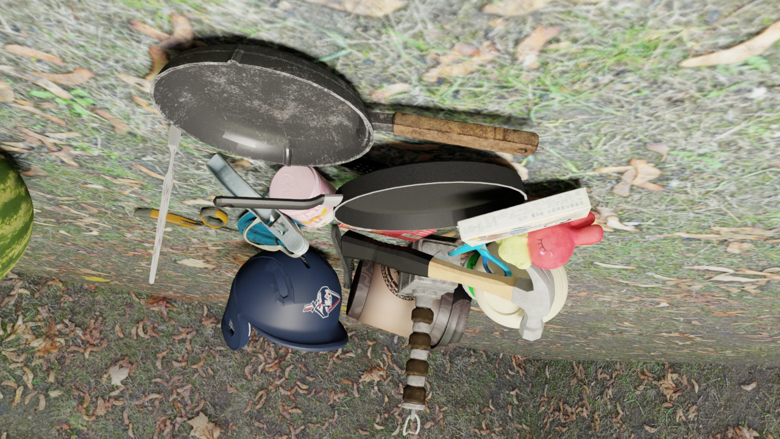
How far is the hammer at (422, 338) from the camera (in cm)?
96.4
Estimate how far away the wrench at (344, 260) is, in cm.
106.9
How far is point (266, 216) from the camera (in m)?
0.72
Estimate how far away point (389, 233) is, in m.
0.86
